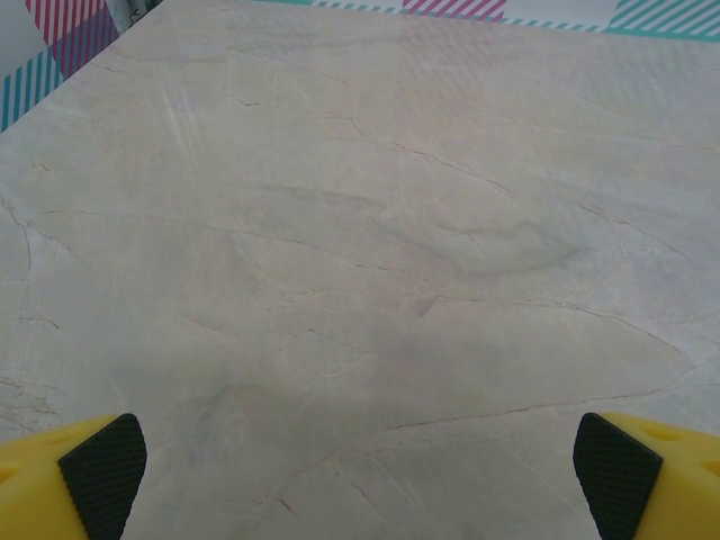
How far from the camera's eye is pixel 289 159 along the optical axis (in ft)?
0.79

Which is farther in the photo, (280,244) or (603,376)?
(280,244)

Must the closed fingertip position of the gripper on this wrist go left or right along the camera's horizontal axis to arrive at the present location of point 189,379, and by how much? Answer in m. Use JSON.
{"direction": "left", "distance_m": 0.061}

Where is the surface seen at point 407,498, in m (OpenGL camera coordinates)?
(0.017, -0.071, -0.136)

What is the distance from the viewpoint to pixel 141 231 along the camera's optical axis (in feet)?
0.68

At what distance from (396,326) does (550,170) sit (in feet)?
0.43

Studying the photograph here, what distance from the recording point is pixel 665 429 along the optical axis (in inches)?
3.14

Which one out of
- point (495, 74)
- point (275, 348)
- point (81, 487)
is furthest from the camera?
point (495, 74)

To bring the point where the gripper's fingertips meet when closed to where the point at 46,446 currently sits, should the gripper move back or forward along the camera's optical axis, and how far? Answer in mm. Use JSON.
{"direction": "back", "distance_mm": 17}

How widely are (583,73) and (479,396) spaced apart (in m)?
0.26

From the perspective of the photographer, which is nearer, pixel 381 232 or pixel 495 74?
pixel 381 232

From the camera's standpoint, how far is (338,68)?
302mm

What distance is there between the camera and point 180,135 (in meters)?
0.25

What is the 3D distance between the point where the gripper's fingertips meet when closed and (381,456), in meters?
0.06

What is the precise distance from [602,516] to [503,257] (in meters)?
0.13

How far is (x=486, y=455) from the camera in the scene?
145 millimetres

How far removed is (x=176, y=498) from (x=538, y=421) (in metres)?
0.12

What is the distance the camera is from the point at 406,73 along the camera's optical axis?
29.8 cm

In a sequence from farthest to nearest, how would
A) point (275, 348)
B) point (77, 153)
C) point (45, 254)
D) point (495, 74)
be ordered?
point (495, 74) > point (77, 153) > point (45, 254) > point (275, 348)

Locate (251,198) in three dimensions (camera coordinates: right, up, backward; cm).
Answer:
(-5.1, 3.6, -22.1)

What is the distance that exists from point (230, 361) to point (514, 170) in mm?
173

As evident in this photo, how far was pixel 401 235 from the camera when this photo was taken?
0.671ft

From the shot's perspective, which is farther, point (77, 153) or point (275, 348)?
point (77, 153)

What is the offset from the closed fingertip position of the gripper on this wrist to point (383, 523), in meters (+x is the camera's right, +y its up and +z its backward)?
(0.008, -0.041, -0.039)

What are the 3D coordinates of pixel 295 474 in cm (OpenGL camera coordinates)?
(-1.9, -6.5, -14.1)

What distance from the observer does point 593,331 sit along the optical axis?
17.3 centimetres

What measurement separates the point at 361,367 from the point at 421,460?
38 millimetres
